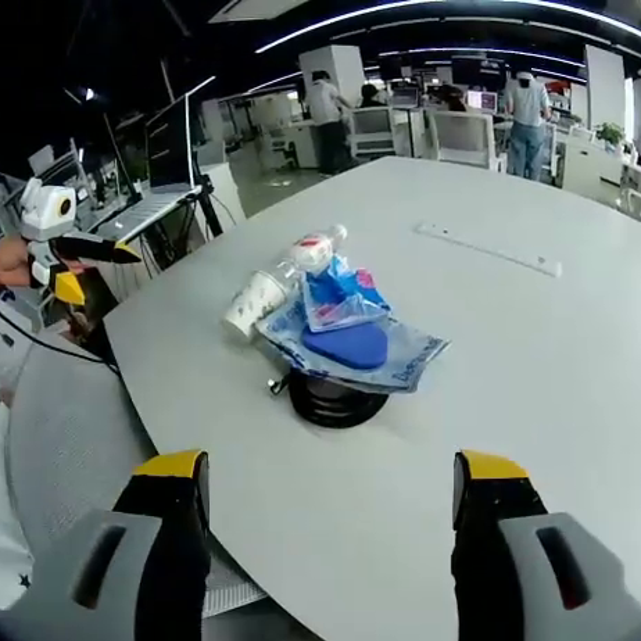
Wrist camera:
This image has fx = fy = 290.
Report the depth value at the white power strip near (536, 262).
around 40.5 cm
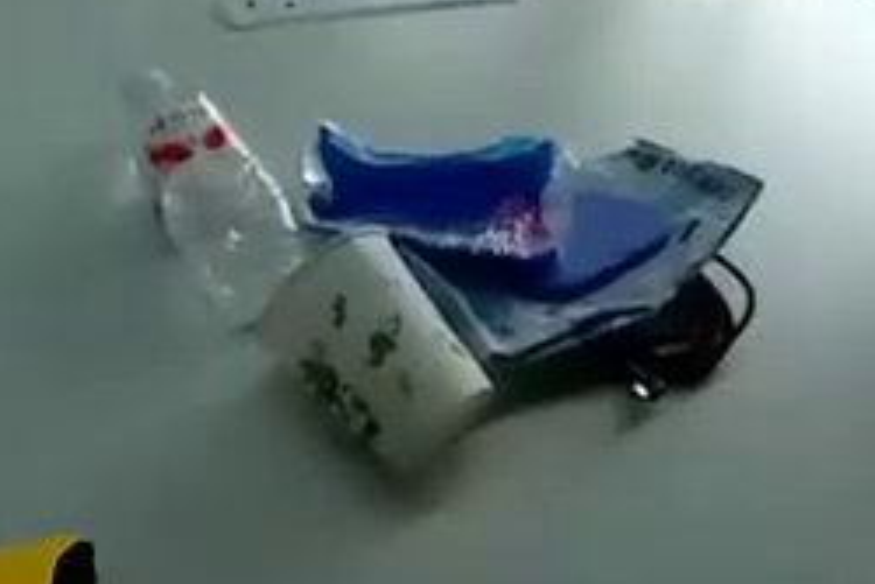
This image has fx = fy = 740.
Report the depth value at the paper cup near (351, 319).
around 27.4 cm
